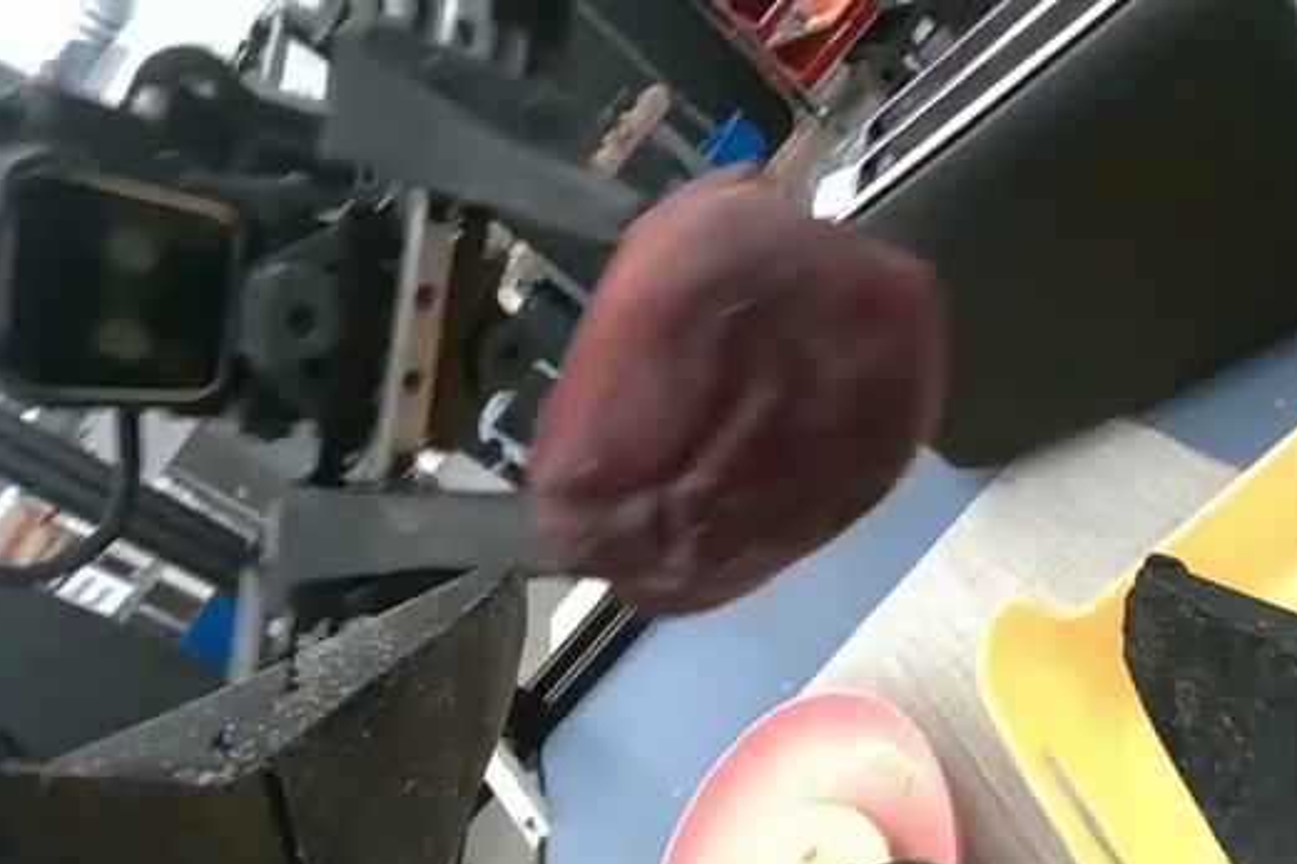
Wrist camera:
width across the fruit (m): 0.054
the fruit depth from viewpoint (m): 0.118
